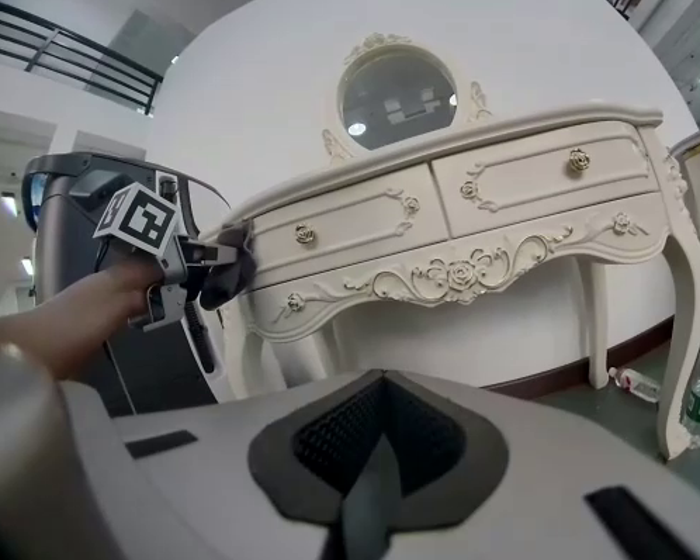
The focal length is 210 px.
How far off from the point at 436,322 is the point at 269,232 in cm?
57.4

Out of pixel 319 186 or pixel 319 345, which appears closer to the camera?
pixel 319 186

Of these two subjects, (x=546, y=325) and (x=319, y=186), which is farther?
(x=546, y=325)

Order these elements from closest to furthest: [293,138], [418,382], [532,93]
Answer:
[418,382] → [532,93] → [293,138]

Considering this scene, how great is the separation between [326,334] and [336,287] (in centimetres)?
48.5

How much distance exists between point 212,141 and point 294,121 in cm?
63.4

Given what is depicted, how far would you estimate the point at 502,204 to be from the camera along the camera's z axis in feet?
0.746

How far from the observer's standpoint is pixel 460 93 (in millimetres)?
519

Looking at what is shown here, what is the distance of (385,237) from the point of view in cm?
29.4

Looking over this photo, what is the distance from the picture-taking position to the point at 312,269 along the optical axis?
32.8 cm

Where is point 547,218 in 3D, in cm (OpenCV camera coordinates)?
(25.5, -7.8, 20.0)

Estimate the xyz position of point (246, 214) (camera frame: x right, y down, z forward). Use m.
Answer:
(-0.183, -0.111, 0.352)

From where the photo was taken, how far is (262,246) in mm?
350

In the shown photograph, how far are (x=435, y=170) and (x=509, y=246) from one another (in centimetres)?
14.7

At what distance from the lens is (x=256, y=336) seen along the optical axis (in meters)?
0.431

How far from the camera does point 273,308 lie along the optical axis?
0.350 m

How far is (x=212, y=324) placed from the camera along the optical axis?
55.2 centimetres

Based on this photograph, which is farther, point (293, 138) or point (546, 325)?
point (293, 138)

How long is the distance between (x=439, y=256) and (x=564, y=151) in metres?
0.240

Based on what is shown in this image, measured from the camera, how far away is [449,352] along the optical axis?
0.656m

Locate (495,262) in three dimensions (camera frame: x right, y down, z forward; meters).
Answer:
(0.187, -0.021, 0.235)

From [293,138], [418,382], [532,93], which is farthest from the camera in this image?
[293,138]

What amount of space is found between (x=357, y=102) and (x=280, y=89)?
445mm
